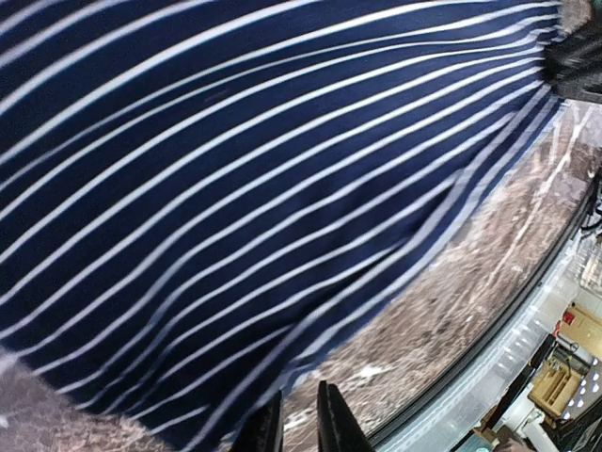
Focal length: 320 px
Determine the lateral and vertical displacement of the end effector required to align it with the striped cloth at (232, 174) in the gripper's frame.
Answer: left by 1.6 centimeters, up by 6.9 centimeters
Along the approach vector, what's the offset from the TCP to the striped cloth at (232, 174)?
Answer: 0.7 centimeters
